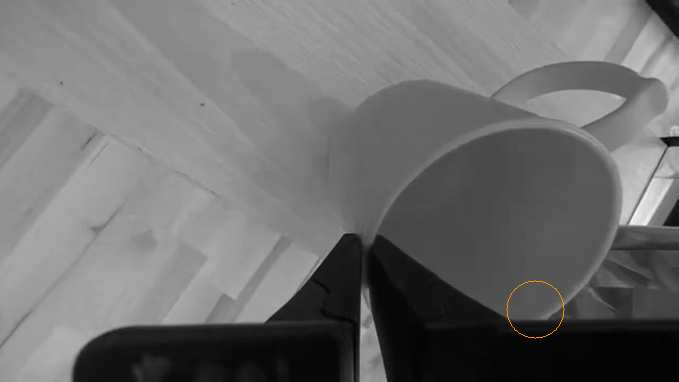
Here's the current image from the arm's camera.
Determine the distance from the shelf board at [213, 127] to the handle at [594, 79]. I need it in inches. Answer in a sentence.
The estimated distance from the handle at [594, 79] to the shelf board at [213, 127] is 6.8 inches.

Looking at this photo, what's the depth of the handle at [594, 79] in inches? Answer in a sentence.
The distance from the camera to the handle at [594, 79] is 5.4 inches.

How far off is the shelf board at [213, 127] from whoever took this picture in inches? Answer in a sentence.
The z-distance from the camera to the shelf board at [213, 127] is 7.0 inches.

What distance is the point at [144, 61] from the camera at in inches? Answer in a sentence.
The point at [144, 61] is at a depth of 6.6 inches.

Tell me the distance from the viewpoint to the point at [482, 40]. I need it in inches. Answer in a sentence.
Looking through the camera, the point at [482, 40] is about 8.4 inches away.

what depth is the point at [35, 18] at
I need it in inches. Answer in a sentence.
In this image, the depth of the point at [35, 18] is roughly 6.1 inches.

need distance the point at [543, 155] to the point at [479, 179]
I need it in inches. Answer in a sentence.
Between the point at [543, 155] and the point at [479, 179], the distance is 1.2 inches.

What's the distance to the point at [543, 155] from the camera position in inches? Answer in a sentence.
Along the camera's viewing axis, the point at [543, 155] is 5.1 inches out.

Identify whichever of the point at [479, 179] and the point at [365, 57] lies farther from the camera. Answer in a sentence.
Of the point at [479, 179] and the point at [365, 57], the one with the larger depth is the point at [365, 57].

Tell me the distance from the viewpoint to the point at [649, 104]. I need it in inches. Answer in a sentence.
From the look of it, the point at [649, 104] is 4.9 inches from the camera.

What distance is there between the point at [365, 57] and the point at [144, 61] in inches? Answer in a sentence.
Between the point at [365, 57] and the point at [144, 61], the distance is 4.5 inches.

